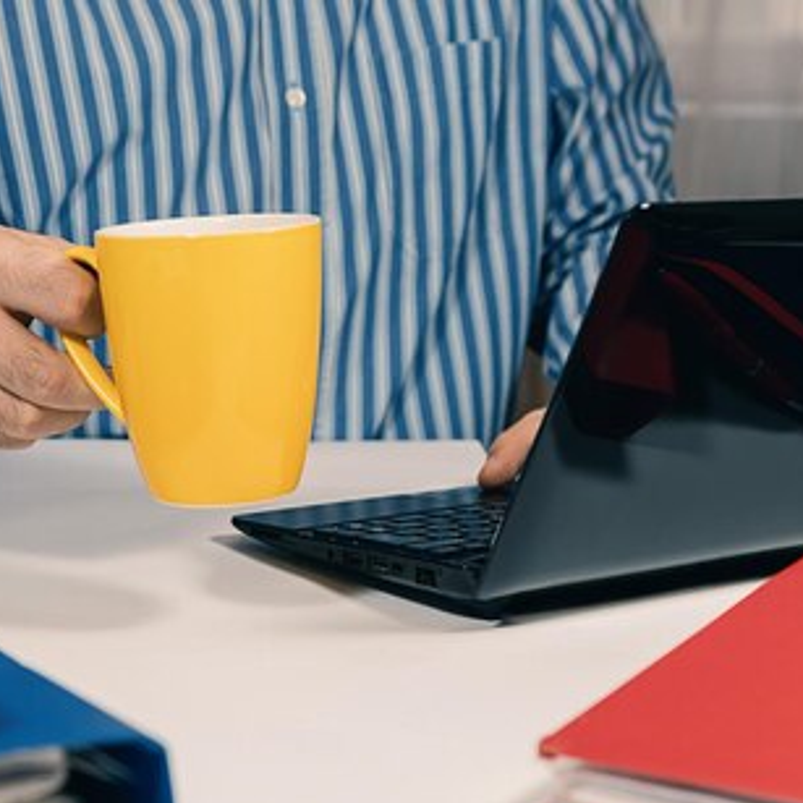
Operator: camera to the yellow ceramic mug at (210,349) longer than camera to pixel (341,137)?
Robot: no
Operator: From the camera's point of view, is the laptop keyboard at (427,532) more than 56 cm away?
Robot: yes
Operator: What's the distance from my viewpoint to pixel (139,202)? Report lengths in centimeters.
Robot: approximately 176 cm
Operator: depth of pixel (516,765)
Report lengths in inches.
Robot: approximately 38 in
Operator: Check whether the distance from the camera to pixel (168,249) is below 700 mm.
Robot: no
